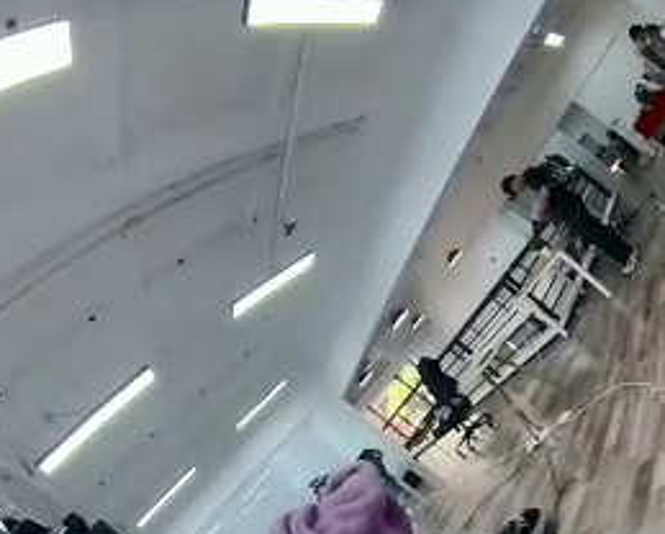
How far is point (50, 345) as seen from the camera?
9.934ft

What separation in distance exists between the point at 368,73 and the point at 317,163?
1098 mm

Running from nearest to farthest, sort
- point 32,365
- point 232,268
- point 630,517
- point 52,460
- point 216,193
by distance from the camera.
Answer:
point 630,517 → point 52,460 → point 32,365 → point 216,193 → point 232,268

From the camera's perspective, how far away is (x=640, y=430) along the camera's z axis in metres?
1.351

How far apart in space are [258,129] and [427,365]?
3.044m

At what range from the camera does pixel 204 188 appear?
3408 millimetres

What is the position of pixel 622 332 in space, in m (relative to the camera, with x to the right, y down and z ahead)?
(2.159, 0.363, 2.446)

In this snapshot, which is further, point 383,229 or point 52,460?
point 383,229

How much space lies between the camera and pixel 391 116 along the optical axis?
14.685 ft

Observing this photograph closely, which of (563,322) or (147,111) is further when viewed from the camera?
(563,322)

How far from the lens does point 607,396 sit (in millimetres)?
1923

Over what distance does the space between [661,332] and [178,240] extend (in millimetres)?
3957

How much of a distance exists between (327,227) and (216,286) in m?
1.697

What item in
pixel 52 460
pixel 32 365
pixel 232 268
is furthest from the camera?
pixel 232 268

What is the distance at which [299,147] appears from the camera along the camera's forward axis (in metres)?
4.181

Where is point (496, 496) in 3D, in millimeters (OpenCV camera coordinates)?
(1155, 1571, 2245)

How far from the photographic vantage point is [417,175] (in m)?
4.603

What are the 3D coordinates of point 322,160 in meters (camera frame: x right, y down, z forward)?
(-0.125, -1.208, 4.619)

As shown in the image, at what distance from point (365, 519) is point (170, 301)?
14.374 feet

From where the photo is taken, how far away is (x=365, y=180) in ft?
16.771

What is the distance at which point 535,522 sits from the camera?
54.53 inches

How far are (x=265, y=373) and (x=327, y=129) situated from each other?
3.549 meters
